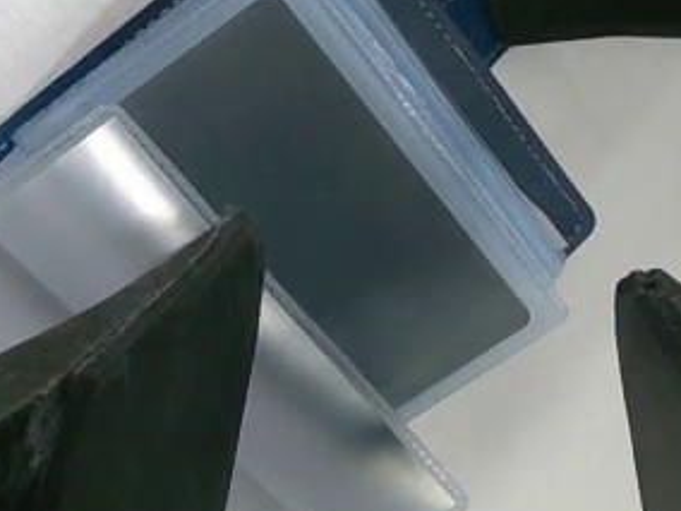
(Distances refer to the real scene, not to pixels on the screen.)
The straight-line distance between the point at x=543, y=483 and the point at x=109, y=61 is 146 millimeters.
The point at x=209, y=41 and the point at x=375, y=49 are 32 millimeters apart.
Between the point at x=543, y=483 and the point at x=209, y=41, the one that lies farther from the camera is the point at x=543, y=483.
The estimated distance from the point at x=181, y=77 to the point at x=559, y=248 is 94 millimeters.
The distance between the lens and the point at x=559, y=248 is 217 millimeters.
